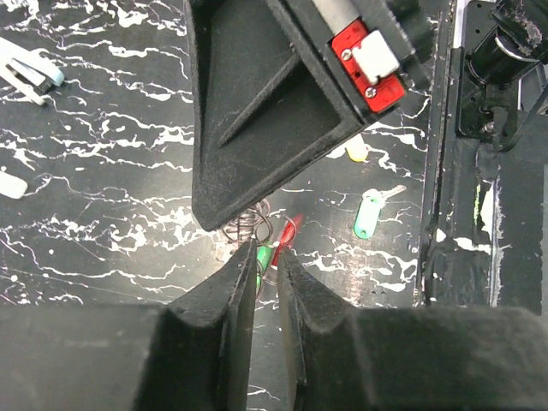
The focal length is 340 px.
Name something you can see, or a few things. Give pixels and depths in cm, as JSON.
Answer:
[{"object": "yellow key", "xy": [355, 152], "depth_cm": 40.1}, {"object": "red key", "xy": [287, 235], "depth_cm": 38.1}]

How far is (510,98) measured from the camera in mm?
409

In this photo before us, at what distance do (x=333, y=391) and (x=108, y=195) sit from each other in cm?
40.7

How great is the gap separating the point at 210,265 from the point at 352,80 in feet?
1.055

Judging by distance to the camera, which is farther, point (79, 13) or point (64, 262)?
point (79, 13)

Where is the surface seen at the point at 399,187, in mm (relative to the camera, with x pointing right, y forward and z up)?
(154, 393, 23)

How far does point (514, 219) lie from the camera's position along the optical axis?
1.252 ft

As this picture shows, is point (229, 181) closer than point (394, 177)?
Yes

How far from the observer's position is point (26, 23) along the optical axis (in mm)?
453

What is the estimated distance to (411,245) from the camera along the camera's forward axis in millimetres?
378

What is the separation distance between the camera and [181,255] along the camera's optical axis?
14.89 inches

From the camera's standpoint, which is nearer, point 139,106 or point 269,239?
point 269,239

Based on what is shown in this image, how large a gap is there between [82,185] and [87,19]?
0.781ft

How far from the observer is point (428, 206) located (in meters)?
0.389

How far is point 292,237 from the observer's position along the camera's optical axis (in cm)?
38.0

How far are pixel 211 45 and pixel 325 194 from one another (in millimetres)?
297

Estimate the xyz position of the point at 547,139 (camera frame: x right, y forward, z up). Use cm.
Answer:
(34.0, 40.3, 8.2)

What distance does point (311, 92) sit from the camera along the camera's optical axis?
0.320ft
